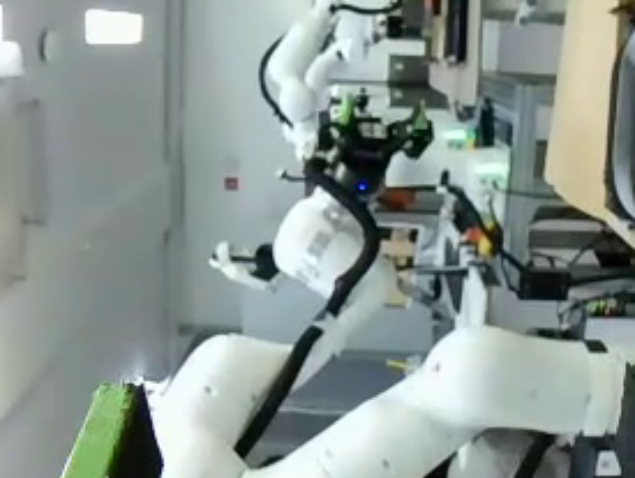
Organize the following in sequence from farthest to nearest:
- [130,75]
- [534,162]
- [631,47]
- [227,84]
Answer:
[227,84] → [130,75] → [534,162] → [631,47]

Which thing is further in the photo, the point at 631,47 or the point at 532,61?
the point at 532,61

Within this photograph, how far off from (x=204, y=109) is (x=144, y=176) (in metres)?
0.782

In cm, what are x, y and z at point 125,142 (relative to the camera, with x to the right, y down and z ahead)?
(-112.3, -55.9, 483.9)

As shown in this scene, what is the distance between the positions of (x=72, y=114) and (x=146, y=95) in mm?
1353

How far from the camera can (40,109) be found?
11.474 ft

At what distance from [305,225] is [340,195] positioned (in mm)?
91

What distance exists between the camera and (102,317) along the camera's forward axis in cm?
455.2

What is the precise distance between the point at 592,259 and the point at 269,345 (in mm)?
1833

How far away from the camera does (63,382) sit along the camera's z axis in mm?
3940

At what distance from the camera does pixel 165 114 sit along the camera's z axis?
5.663 metres

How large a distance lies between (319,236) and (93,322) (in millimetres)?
3481

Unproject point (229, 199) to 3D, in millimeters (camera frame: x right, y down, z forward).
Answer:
(-622, -274, 5957)

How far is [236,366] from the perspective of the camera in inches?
41.38

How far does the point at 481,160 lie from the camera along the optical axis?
236.7 cm

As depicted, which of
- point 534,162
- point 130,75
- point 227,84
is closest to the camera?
point 534,162

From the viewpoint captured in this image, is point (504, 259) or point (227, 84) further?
point (227, 84)

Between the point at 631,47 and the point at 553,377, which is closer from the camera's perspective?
the point at 631,47

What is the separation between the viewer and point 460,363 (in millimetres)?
897

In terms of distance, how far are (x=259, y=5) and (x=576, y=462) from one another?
4.147 metres

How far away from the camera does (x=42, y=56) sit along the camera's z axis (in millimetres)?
3504

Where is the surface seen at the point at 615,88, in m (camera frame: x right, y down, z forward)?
(0.274, -0.135, 0.735)

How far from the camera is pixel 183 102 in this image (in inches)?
229.27
